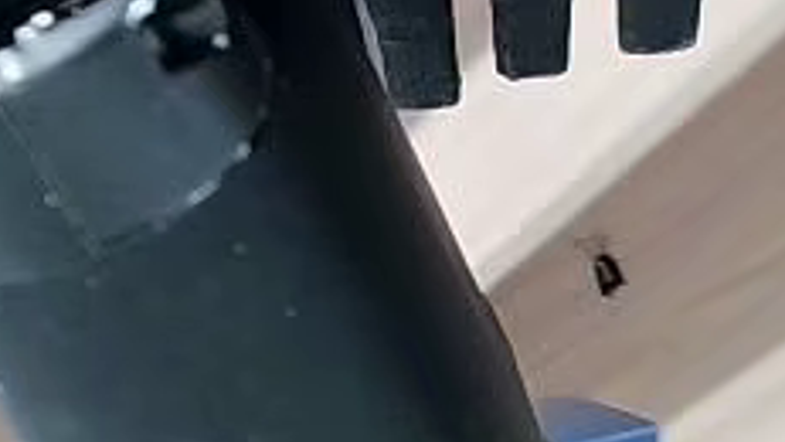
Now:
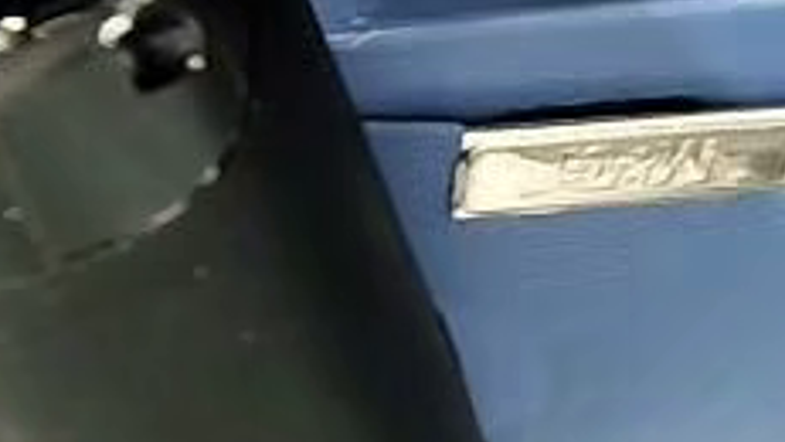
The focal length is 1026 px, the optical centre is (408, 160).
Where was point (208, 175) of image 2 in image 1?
moved
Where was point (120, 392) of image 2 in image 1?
moved
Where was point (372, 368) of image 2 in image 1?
on the gripper
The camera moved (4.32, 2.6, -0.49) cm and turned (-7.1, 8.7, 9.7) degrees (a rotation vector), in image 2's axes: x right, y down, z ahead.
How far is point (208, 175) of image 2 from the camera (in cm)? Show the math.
Same point in image 1: it moved, so can't triangulate
Depth ≈ 6.4 cm
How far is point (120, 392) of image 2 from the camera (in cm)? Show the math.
Same point in image 1: it moved, so can't triangulate
Depth ≈ 6.9 cm
